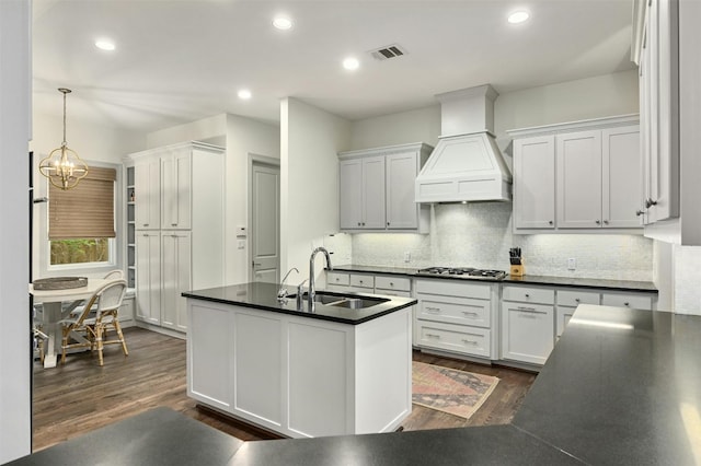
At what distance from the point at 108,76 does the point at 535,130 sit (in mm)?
4465

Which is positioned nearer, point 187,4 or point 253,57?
point 187,4

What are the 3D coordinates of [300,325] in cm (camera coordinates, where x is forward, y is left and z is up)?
(254, 32, -60)

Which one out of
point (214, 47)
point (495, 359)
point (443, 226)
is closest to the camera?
point (214, 47)

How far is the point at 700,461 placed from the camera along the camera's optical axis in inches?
29.5

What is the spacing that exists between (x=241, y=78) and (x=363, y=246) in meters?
2.78

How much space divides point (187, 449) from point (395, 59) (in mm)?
3637

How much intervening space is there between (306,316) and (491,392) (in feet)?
6.66

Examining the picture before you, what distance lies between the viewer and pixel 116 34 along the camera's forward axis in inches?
126

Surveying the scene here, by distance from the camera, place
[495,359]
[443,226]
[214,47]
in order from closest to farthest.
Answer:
[214,47] < [495,359] < [443,226]

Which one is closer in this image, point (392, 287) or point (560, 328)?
point (560, 328)

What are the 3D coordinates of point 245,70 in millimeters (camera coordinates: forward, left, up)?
(3924, 1051, 1635)

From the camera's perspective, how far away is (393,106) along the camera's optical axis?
513cm

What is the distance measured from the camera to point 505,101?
461cm

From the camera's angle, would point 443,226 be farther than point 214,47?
Yes

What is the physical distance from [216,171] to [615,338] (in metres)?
4.93

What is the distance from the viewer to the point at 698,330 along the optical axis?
1.85 meters

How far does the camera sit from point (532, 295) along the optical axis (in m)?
3.88

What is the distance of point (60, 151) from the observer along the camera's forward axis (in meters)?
5.41

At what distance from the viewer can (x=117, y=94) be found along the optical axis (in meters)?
4.61

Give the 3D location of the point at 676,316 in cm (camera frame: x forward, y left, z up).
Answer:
(216, -180, -46)

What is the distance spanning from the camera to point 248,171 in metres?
5.70

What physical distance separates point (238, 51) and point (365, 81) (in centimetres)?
137
